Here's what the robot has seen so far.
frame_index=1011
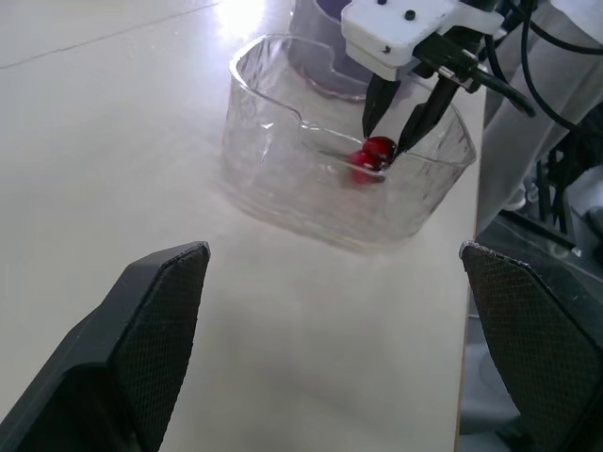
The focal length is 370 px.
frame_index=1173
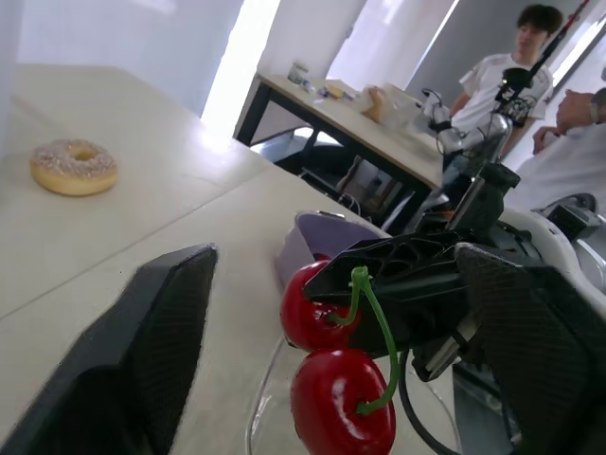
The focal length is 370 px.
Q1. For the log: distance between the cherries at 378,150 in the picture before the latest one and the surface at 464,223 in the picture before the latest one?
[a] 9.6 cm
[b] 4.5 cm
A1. [a] 9.6 cm

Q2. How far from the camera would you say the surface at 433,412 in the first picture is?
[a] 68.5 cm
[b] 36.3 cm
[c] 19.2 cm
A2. [c] 19.2 cm

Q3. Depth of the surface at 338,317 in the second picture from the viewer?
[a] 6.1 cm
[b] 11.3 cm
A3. [b] 11.3 cm

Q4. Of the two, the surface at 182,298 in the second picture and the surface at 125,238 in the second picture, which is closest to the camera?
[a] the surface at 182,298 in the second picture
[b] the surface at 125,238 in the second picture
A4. [a] the surface at 182,298 in the second picture

